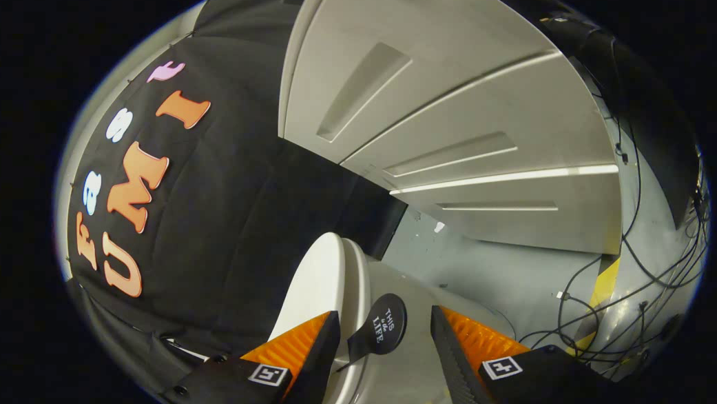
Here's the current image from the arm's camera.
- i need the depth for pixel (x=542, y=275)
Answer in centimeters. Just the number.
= 34.8
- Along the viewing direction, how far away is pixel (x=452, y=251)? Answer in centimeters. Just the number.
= 63.0
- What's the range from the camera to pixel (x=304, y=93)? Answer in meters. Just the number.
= 0.204
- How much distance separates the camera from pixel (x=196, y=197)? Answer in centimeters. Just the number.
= 78.1
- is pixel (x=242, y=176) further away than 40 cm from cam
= yes
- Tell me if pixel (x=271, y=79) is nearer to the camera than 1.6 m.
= yes
